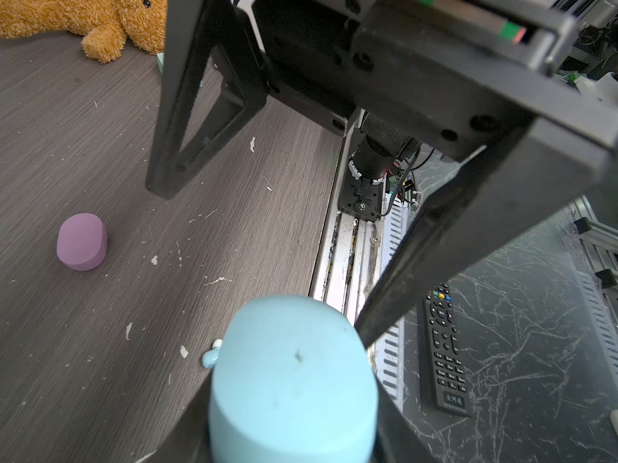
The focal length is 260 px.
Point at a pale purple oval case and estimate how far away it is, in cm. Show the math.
Pixel: (81, 239)
Edge pixels: (79, 271), (84, 213)
Span in pixels = √((84 − 79)² + (271 − 213)²) = 58 px
Actual span ≈ 6.0 cm
Distance = focal length × actual span / span in pixels = 260 × 6.0 / 58 = 26.9 cm
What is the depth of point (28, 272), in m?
0.274
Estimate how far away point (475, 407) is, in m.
0.313
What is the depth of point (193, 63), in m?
0.097
